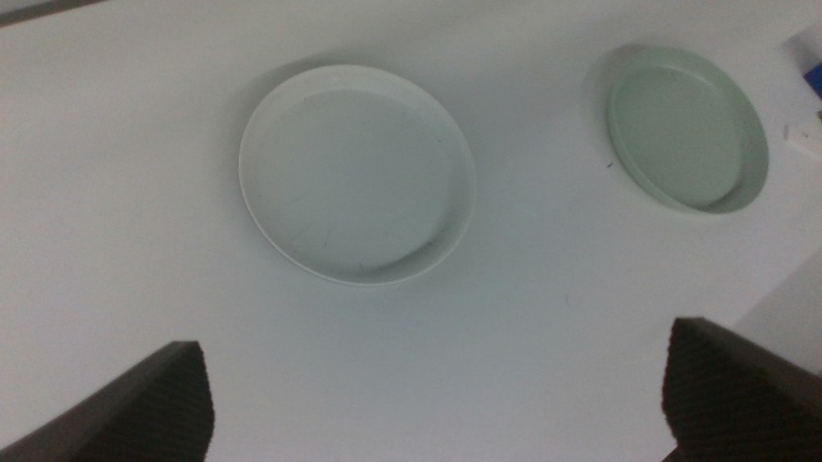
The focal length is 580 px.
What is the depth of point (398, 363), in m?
0.43
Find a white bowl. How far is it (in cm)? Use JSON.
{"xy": [356, 175], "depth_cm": 47.4}
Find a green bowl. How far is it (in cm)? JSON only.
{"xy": [687, 130], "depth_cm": 59.8}
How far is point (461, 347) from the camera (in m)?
0.45
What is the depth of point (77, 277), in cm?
39.0
